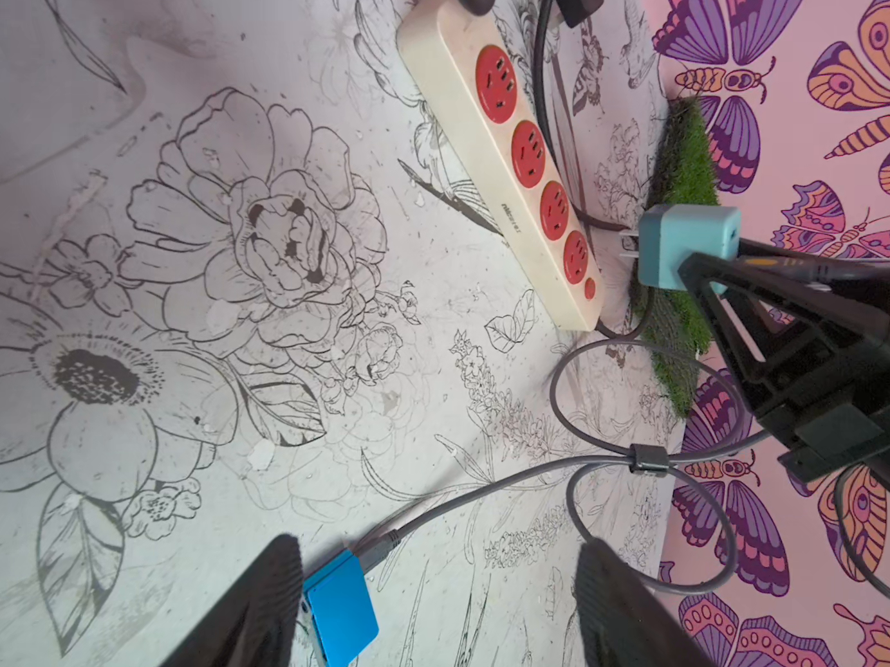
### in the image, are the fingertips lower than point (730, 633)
No.

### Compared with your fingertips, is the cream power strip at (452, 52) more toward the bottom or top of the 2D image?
Top.

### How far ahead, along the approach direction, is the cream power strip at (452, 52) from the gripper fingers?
Approximately 18 centimeters.

